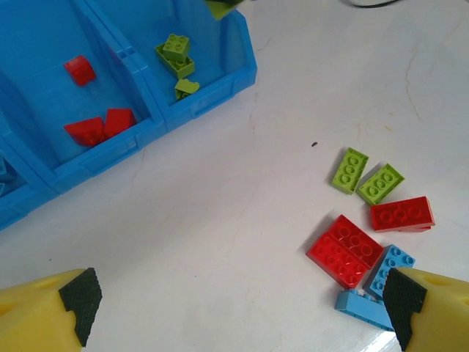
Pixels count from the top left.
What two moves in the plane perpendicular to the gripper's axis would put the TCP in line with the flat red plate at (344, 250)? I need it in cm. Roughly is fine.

Right 13cm, then down 16cm.

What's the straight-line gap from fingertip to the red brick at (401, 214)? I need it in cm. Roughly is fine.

33cm.

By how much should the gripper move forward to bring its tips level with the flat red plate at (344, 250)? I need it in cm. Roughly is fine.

20cm.

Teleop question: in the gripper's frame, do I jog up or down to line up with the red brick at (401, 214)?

Down.

